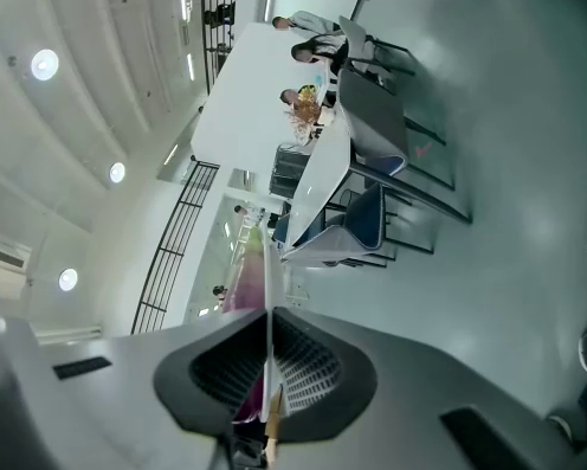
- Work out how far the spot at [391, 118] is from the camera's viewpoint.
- Maybe 563 millimeters.
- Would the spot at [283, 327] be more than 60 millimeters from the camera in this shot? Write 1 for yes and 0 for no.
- 1
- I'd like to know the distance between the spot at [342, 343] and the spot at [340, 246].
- Best guess: 750 millimeters.
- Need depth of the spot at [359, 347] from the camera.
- The camera is 67 millimeters from the spot at [359, 347].
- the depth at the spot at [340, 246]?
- Approximately 796 millimeters.
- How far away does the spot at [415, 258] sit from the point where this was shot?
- Approximately 956 millimeters.
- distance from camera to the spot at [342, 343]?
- I'd say 70 millimeters.
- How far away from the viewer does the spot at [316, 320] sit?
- 90 millimeters.
